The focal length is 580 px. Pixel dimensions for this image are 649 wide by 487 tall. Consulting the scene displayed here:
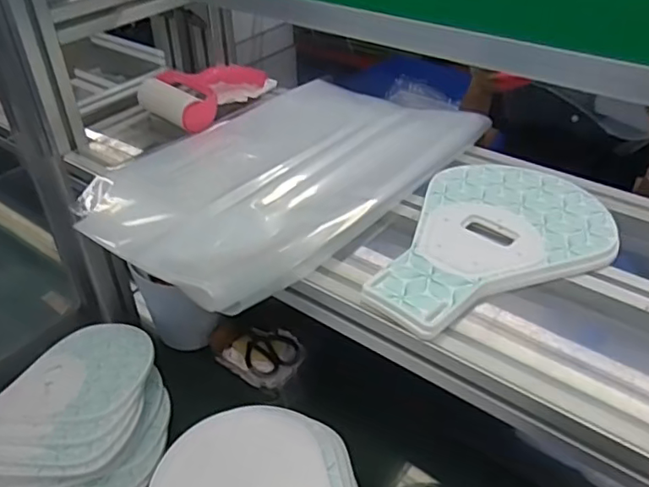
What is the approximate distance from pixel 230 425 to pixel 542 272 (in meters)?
0.336

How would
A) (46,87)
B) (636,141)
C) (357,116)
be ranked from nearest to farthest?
(46,87)
(357,116)
(636,141)

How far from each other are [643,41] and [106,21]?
0.770 metres

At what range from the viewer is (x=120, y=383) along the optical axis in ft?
2.311

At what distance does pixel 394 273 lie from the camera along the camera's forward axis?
0.480 meters

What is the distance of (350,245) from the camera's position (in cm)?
55.0

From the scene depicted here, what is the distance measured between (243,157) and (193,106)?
0.089m

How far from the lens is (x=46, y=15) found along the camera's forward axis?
0.594 m

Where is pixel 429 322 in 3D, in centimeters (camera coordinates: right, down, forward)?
(7.9, 5.9, 43.8)

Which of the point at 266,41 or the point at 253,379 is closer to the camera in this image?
the point at 253,379

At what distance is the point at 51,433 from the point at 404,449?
479mm

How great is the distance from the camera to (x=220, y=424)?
0.587 metres

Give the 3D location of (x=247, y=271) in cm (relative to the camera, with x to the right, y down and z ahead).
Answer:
(-6.7, 2.5, 50.3)

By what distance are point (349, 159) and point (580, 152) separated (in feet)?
2.147

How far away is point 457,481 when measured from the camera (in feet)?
2.754

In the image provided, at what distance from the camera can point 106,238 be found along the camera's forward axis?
56.0 centimetres

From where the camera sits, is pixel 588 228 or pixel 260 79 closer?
pixel 588 228

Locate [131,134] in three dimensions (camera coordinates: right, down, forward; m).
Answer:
(-0.249, -0.140, 0.737)

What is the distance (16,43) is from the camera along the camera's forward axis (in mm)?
585

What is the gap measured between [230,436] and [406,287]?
25.5 cm

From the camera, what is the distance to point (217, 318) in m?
0.830

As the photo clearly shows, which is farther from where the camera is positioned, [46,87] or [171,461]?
[46,87]

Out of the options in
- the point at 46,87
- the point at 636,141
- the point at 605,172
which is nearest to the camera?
the point at 46,87
